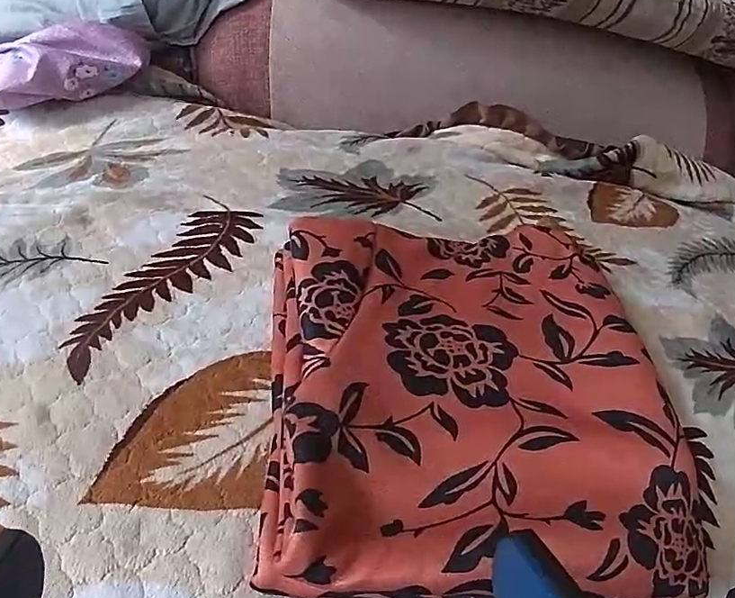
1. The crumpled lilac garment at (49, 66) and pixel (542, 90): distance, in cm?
58.0 cm
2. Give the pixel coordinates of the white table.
I can't answer that: there isn't a white table in the photo.
